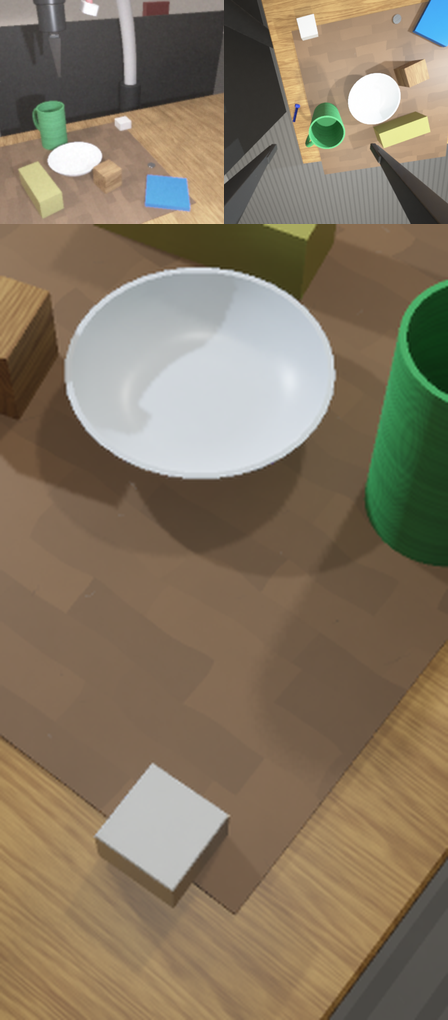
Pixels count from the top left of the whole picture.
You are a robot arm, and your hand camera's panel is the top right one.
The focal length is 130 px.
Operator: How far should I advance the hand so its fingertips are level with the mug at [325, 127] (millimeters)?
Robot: 198
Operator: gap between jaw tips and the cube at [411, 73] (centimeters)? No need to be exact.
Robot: 27
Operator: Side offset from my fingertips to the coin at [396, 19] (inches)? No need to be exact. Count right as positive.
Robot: 7
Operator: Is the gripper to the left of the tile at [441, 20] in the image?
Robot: yes
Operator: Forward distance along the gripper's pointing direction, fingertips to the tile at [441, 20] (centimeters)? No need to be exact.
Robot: 21
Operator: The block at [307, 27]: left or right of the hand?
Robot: left
